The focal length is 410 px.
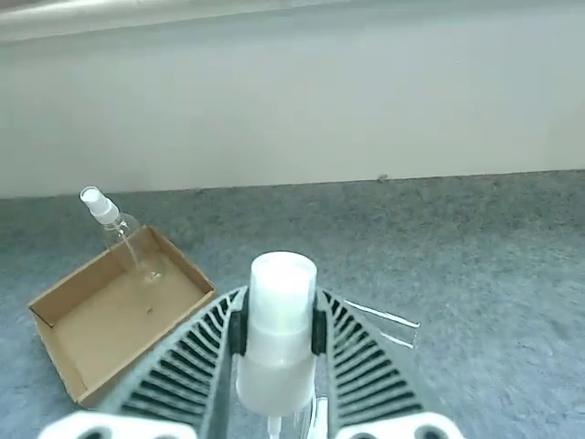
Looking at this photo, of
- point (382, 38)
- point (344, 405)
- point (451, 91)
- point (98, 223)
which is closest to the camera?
point (344, 405)

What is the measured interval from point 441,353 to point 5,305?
0.513 metres

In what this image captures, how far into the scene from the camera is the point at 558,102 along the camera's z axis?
0.452 metres

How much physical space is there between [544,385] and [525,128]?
284 millimetres

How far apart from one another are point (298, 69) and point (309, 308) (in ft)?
1.248

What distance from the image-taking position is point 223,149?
1.804 ft

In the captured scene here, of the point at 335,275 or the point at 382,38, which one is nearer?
the point at 382,38

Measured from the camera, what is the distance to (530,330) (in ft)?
1.268

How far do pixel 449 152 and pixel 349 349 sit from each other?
0.465m

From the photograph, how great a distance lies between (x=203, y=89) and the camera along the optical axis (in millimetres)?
484

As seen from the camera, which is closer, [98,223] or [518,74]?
[518,74]

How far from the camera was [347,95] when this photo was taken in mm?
472

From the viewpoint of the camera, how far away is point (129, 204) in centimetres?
60.9

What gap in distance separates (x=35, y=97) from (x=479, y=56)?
52.6 centimetres

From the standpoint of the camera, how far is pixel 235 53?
0.446 meters

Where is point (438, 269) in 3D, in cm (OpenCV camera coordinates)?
(14.7, 5.3, 44.7)

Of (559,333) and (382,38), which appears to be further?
(382,38)

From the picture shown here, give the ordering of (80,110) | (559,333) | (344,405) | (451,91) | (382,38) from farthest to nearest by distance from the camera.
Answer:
(80,110)
(451,91)
(382,38)
(559,333)
(344,405)

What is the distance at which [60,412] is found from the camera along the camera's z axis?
15.78 inches

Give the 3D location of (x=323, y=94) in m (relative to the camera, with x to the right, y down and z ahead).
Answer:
(0.023, -0.144, 0.474)

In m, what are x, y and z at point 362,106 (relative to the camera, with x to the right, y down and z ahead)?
(0.070, -0.132, 0.480)

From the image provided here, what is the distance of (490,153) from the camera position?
50.9 cm

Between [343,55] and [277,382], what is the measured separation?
385 millimetres
